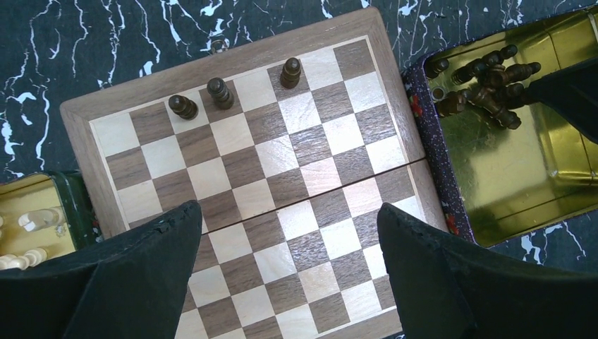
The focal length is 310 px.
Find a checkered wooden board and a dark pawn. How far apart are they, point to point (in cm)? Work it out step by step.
Checkered wooden board: at (304, 139), depth ≈ 26.6 cm
Dark pawn: at (223, 97), depth ≈ 23.2 cm
Gap across the image ≈ 6.9 cm
Depth gap = 26.6 - 23.2 = 3.4 cm
Distance = √(gap across the image² + depth gap²) = √(6.9² + 3.4²) = 7.7 cm
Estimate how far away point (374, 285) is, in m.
0.274
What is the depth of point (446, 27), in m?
0.300
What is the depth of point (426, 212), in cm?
27.5
